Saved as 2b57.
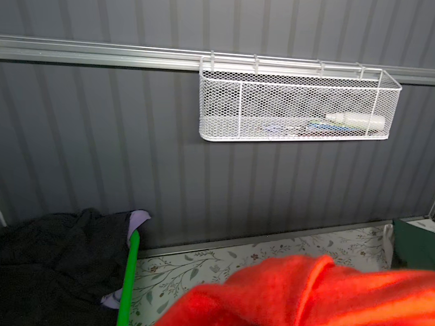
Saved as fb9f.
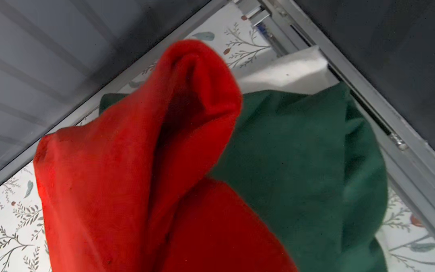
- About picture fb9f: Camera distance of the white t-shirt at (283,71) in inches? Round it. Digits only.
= 12
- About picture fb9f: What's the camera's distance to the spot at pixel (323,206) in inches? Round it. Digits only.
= 9
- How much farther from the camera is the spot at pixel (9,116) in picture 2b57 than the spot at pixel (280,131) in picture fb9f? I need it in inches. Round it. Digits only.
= 14
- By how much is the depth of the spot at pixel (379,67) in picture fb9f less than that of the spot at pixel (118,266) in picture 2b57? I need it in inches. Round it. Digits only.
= 13
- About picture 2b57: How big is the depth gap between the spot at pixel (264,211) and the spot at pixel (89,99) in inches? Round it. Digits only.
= 7
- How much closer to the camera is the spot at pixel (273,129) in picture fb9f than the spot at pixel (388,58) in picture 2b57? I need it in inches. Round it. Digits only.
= 12
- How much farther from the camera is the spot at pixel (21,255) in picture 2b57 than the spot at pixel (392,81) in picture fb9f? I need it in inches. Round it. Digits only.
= 12
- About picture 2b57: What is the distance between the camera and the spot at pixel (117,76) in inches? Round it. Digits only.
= 23
